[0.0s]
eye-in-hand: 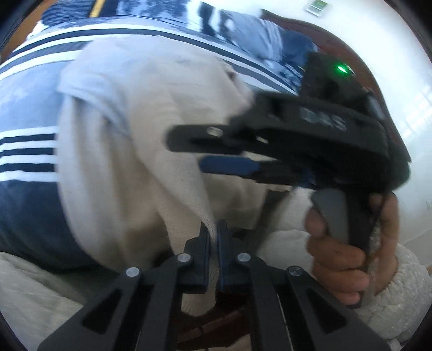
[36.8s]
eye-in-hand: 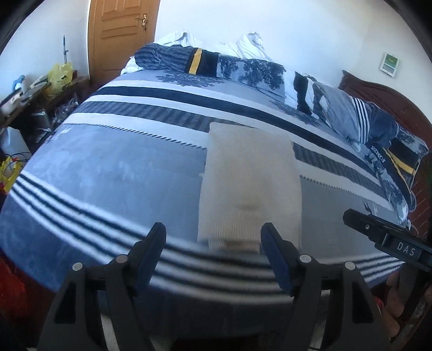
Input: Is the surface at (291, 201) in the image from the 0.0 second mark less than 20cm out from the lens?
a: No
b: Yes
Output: a
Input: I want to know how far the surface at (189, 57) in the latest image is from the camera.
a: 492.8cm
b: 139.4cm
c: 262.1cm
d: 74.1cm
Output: d
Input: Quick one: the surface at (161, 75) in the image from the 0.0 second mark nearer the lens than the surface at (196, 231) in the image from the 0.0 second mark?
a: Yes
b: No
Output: b
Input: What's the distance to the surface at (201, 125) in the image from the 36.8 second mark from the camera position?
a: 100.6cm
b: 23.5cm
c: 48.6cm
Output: c
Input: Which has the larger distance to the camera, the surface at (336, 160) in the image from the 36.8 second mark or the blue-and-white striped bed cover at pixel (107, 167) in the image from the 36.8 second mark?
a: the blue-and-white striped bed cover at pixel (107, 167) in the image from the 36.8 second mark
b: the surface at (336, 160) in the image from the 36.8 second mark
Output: b
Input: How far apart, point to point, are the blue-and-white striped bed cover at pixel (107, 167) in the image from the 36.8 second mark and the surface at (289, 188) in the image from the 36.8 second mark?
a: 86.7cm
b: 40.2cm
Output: b
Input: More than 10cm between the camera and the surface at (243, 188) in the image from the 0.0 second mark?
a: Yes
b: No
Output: a
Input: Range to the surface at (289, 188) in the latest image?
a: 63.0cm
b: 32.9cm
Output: b
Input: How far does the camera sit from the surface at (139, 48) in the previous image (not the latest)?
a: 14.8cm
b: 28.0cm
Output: b
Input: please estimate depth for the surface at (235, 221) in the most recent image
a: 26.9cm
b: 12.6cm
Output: a
